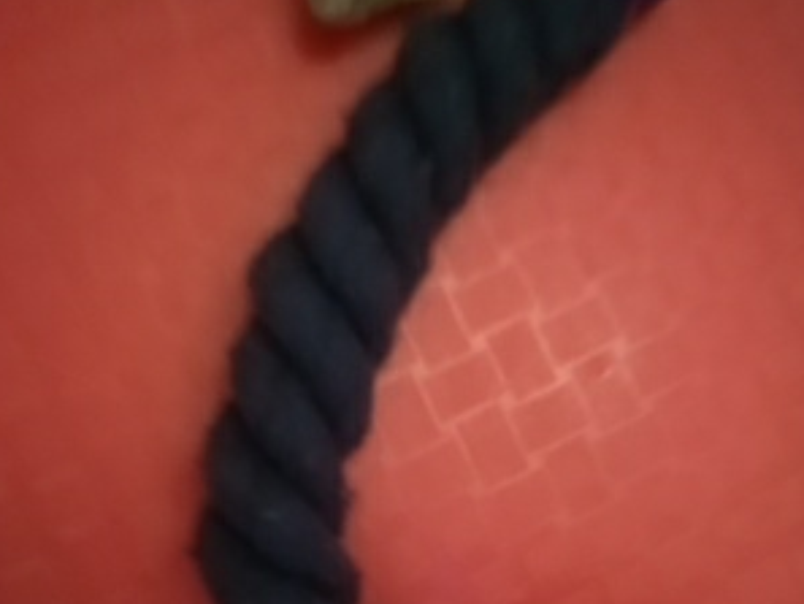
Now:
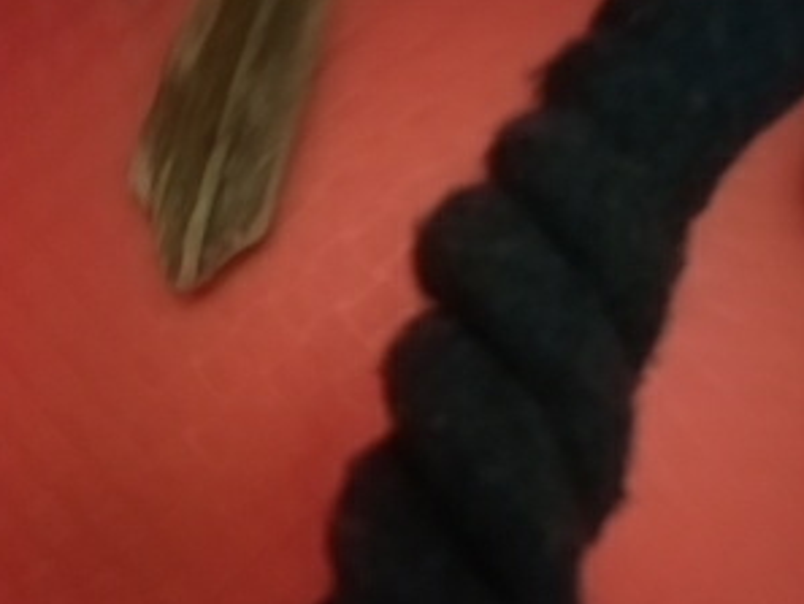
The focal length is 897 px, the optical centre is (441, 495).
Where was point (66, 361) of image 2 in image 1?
[126, 84]
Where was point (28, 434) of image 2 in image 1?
[44, 166]
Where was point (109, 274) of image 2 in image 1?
out of view
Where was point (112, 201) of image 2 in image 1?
out of view
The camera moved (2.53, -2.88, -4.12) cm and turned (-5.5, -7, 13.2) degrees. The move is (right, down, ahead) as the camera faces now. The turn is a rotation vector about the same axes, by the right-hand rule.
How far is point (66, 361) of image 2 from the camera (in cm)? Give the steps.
Match in image 1: (126, 84)
Lens distortion: too large to triangulate
Depth by eye ≈ 14.6 cm
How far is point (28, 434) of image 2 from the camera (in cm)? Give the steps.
Match in image 1: (44, 166)
Lens distortion: too large to triangulate
Depth by eye ≈ 14.7 cm
